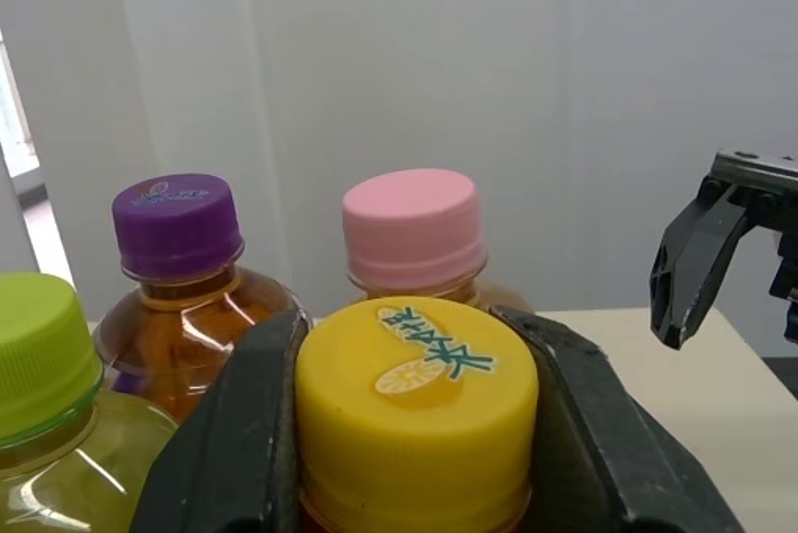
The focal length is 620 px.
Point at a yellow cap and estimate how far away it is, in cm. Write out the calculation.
Location: (417, 389)
Edges: (297, 423), (533, 423)
Size in pixels = 533 − 297 = 236 px
True size ≈ 2.7 cm
Depth = focal length × true size ÷ size in pixels = 620 × 2.7 ÷ 236 = 7.1 cm
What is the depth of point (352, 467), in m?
0.069
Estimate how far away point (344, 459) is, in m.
0.070
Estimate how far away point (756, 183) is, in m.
0.182
